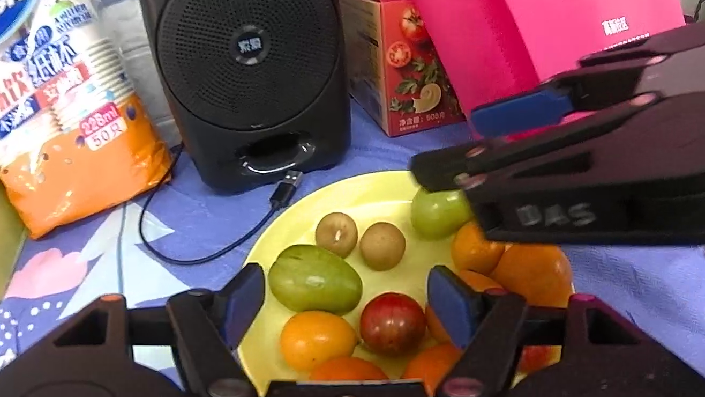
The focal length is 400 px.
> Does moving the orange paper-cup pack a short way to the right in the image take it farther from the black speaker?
no
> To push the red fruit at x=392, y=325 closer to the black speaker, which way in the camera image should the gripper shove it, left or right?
left
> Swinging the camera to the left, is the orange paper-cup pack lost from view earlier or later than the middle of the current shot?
later
